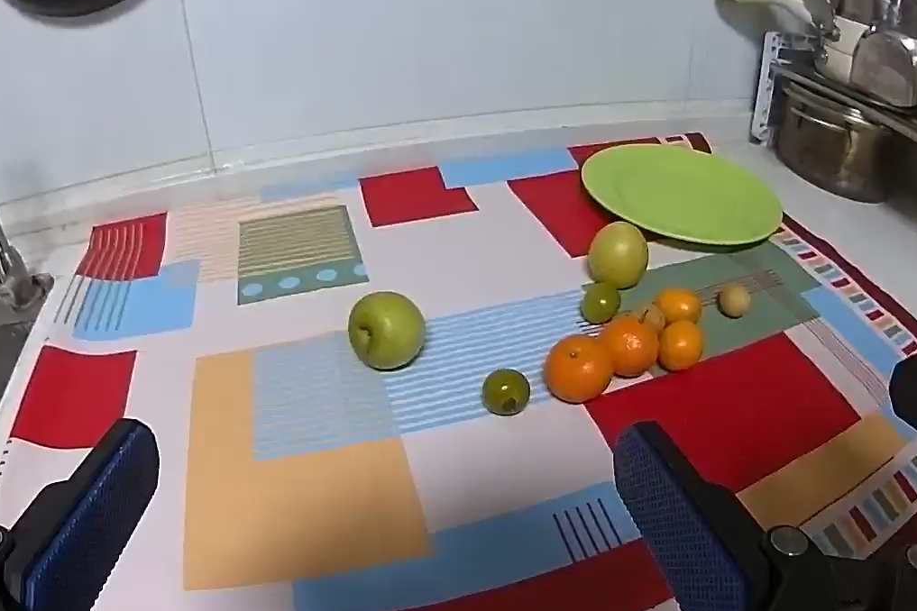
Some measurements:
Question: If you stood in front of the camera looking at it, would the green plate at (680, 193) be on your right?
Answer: No

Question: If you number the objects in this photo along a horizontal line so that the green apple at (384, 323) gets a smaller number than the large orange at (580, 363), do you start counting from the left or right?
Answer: Left

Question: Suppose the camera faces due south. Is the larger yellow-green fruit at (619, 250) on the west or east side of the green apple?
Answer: West

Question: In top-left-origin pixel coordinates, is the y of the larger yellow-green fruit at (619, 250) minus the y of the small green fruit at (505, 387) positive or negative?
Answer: Negative

